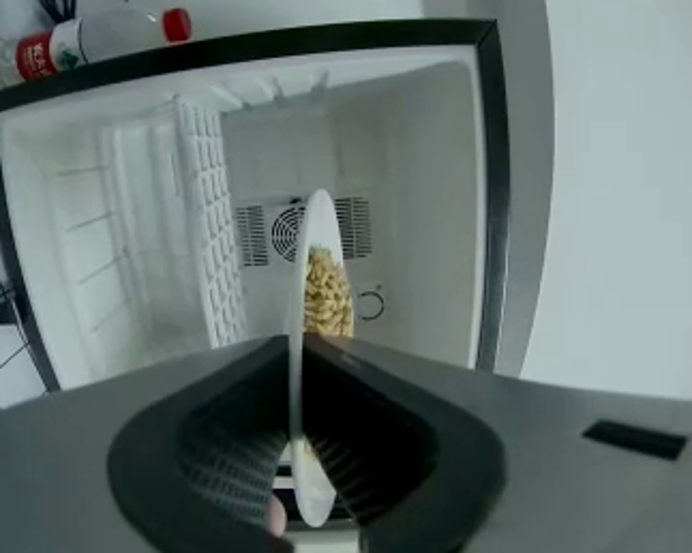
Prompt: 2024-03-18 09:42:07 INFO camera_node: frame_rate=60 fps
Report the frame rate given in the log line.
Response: The logged frame rate is 60 fps.

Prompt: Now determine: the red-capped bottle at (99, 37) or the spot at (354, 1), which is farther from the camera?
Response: The spot at (354, 1)

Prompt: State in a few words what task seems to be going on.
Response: Moving a plate of food with a gripper

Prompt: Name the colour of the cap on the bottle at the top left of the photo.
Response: The bottle's cap is red.

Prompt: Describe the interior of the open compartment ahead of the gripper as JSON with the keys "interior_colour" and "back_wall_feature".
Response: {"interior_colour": "white", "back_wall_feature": "vent grilles"}

